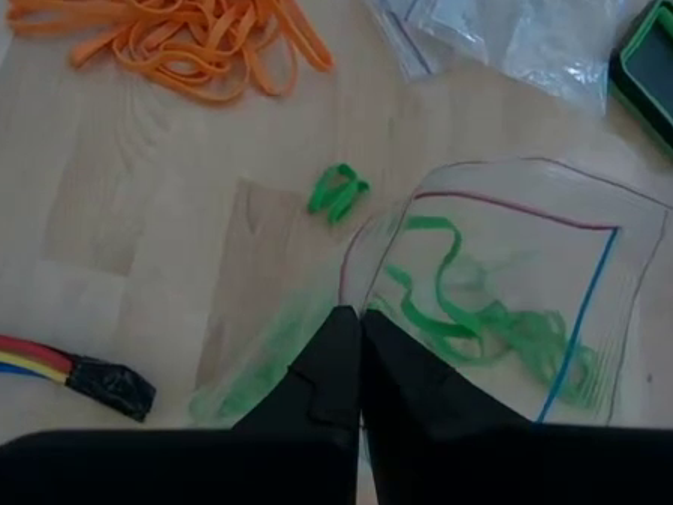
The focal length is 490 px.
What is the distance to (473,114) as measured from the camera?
1.129 feet

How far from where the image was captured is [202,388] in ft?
0.79

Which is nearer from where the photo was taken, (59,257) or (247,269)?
(59,257)

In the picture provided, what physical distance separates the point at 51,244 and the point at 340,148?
6.58 inches

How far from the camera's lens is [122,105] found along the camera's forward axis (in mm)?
252

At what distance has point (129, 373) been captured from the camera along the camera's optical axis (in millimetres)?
217

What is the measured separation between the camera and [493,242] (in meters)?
0.33

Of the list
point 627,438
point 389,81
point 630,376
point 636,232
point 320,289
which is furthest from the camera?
point 636,232

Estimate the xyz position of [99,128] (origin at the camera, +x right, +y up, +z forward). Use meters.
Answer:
(-0.123, 0.064, 0.246)

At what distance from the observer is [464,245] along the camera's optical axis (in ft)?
1.04

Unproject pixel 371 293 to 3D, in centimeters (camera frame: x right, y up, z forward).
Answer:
(2.0, -2.4, 28.6)

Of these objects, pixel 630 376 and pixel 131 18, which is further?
pixel 630 376

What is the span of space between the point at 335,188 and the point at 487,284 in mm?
116

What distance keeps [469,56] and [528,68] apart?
5.2 cm

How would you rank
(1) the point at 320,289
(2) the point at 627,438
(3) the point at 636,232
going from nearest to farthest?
(2) the point at 627,438 < (1) the point at 320,289 < (3) the point at 636,232

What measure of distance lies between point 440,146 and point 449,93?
42mm

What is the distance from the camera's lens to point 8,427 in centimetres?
20.5

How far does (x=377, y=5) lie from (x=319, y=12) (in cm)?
4.4

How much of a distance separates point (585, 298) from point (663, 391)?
0.09m

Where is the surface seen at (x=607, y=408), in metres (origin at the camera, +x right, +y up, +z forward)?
(0.180, -0.104, 0.336)

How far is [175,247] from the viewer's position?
0.25 metres

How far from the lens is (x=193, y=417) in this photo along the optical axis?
235mm
